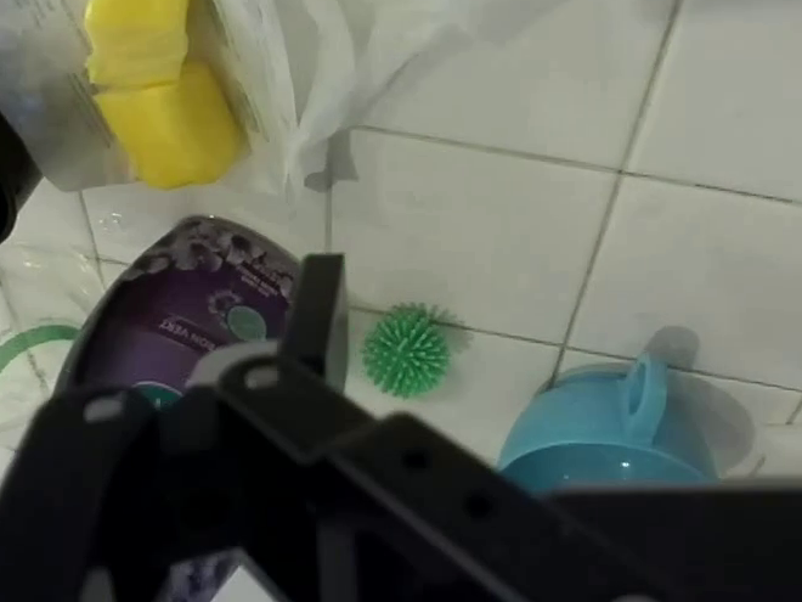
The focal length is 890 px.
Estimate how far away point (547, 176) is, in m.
0.336
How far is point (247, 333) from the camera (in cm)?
35.9
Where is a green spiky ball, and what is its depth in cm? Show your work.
Pixel: (406, 349)
Endpoints: (365, 335), (449, 363)
Span in pixels = sqrt((449 - 365)^2 + (363 - 335)^2) = 89 px
True span ≈ 3.9 cm
Distance from the camera = focal length * true span / span in pixels = 890 * 3.9 / 89 = 39.0 cm
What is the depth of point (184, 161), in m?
0.319
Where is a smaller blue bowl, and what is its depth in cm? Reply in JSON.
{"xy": [608, 429], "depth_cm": 36.8}
